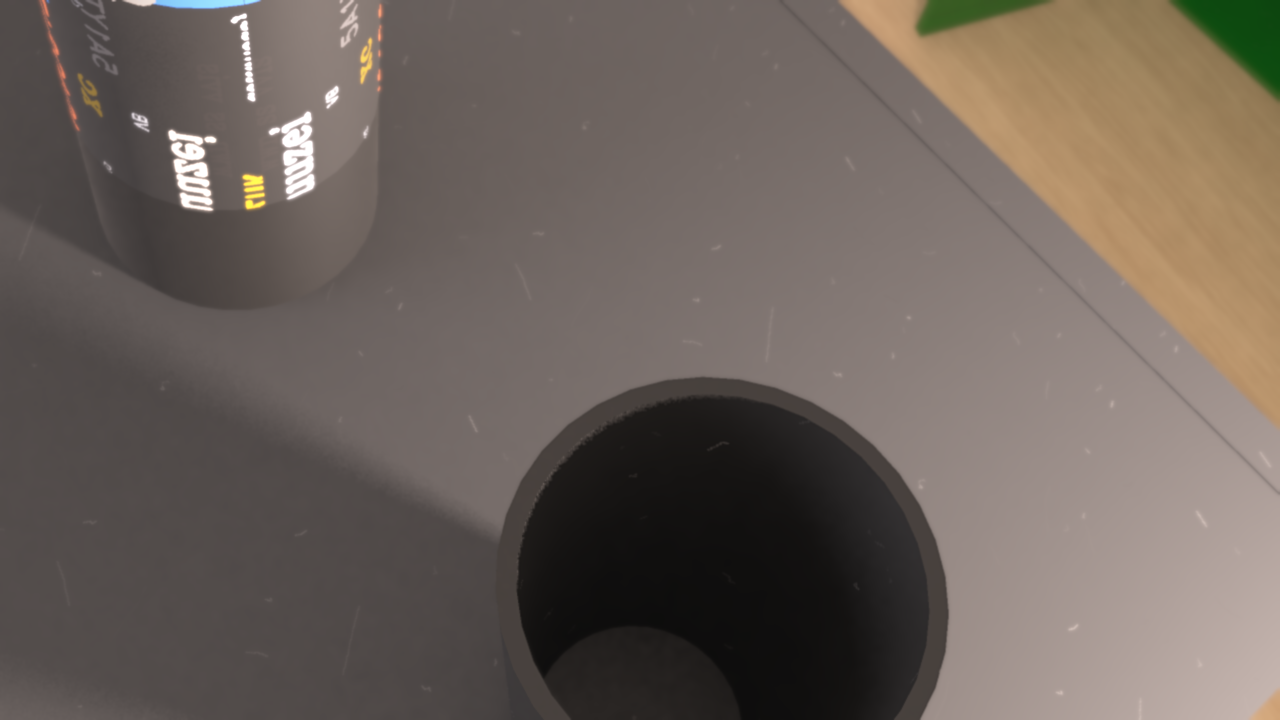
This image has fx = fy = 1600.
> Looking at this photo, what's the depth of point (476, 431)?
336 mm
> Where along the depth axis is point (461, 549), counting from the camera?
324 mm
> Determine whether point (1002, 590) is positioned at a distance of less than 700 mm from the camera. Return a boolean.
true
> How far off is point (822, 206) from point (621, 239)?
49 mm
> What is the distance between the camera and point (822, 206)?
376 mm
